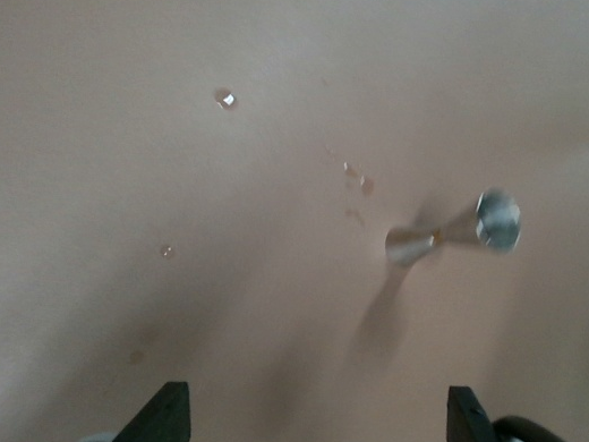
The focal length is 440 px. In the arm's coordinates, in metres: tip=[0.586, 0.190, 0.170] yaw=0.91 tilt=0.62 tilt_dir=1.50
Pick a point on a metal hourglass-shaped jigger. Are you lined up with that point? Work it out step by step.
Metal hourglass-shaped jigger: at (487, 224)
Where the gripper would land if lowered straight down: (209, 382)
Gap right in the picture ~ 0.173 m
Gap up in the picture ~ 0.109 m
Picture right, in the arm's axes = (cos(yaw), sin(yaw)) = (cos(0.91), sin(0.91)) = (0.614, 0.790)
Picture up, in the arm's axes = (-sin(yaw), cos(yaw)) = (-0.790, 0.614)
Move = gap right * picture right + gap up * picture up = 0.173 * (0.614, 0.790) + 0.109 * (-0.790, 0.614) = (0.020, 0.204) m
Goal = tip + move = (0.586, 0.190) + (0.020, 0.204) = (0.606, 0.394) m
Length of the move = sqrt(0.020**2 + 0.204**2) = 0.205 m
Lined up (within 0.02 m)? 0.205 >= 0.02, so no
